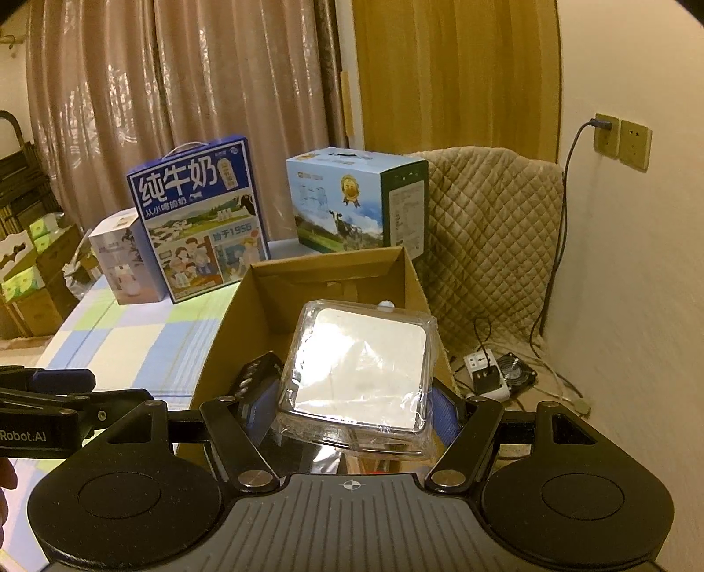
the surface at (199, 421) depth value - 8 cm
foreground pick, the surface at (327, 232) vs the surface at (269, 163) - The surface at (327, 232)
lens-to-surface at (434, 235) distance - 70 cm
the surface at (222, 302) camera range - 58 cm
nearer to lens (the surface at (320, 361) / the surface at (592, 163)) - The surface at (320, 361)
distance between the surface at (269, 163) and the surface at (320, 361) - 146 cm
